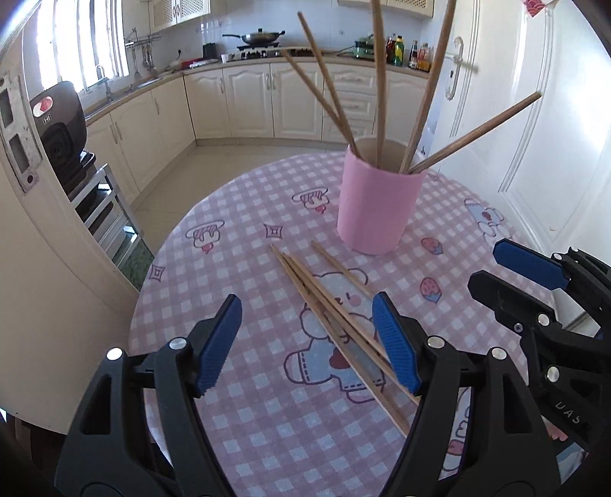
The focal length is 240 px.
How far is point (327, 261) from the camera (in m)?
0.250
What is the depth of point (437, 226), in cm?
28.8
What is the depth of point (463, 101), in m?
0.540
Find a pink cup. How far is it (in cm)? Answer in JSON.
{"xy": [376, 199], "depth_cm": 20.1}
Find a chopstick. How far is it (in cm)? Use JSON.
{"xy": [315, 244], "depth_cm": 26.4}
